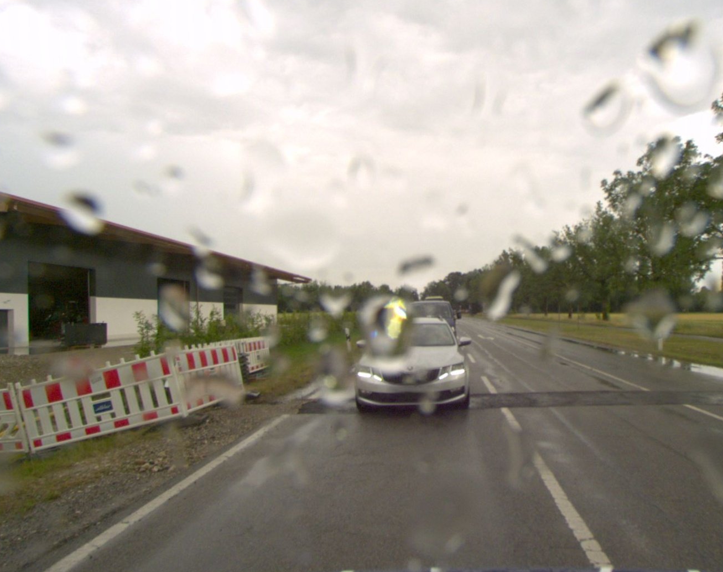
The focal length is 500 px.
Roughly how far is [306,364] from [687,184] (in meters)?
21.6

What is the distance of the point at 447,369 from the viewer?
7.43 meters

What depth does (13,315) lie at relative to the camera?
31805 mm

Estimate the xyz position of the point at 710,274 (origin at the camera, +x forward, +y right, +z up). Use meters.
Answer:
(29.93, 23.08, 0.80)

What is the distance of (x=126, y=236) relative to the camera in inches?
1503

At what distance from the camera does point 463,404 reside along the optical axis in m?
7.27

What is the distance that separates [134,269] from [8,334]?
12.4 m

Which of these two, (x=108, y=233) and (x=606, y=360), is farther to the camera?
(x=108, y=233)

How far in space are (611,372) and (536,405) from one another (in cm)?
507

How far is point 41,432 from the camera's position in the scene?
1197 cm

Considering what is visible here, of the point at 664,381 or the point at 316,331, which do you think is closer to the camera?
the point at 664,381

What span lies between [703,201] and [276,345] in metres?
21.7

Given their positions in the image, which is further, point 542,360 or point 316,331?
point 316,331

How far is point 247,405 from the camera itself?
366 inches

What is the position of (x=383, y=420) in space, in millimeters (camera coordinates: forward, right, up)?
(7714, 411, -2085)

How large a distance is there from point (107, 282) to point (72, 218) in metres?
12.3

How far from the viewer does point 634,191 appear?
85.9 feet

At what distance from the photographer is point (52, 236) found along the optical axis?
34.9 m

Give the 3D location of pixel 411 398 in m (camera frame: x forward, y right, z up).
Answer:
(6.99, 0.78, -1.59)

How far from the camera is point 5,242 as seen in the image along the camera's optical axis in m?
31.5

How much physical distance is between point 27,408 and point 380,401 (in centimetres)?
478

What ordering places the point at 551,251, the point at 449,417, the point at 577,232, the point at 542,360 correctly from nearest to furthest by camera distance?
the point at 449,417 < the point at 542,360 < the point at 577,232 < the point at 551,251

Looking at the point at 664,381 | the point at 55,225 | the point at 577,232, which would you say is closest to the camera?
the point at 664,381
